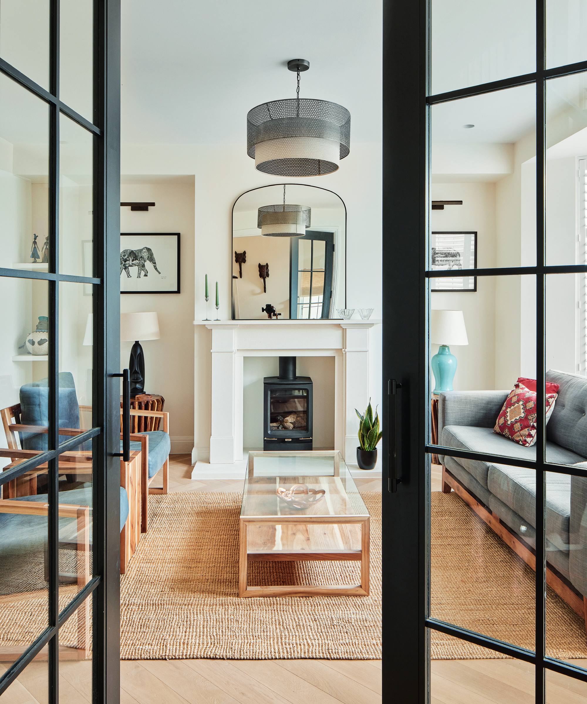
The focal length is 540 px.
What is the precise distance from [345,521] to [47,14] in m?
2.08

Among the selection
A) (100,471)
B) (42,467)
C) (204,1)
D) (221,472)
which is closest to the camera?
(42,467)

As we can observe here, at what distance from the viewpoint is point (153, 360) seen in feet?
16.8

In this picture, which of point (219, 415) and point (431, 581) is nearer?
point (431, 581)

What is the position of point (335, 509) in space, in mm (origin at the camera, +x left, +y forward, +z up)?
(-200, 2574, -754)

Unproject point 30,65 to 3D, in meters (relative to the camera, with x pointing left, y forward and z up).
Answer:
(0.49, 1.00, 0.53)

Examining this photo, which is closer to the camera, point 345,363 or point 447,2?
point 447,2

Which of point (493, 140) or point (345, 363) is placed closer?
point (493, 140)

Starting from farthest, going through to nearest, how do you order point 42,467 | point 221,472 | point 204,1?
point 221,472 → point 204,1 → point 42,467

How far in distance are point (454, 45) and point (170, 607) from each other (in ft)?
7.52

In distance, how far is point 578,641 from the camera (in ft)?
3.30

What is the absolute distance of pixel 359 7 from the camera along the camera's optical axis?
2.59m

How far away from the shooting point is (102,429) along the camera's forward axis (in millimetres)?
1352

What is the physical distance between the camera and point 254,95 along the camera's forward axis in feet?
11.9

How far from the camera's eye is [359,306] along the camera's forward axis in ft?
15.6

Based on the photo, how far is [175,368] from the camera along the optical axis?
16.8 ft

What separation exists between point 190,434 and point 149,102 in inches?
114

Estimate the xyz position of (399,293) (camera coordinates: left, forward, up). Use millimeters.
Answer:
(-239, 1212, 133)

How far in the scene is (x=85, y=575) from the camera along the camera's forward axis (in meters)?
1.27

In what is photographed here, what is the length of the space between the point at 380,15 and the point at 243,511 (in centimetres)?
252

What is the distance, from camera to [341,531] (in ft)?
9.82

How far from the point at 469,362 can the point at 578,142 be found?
0.48 meters

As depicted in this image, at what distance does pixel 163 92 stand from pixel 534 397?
335 centimetres
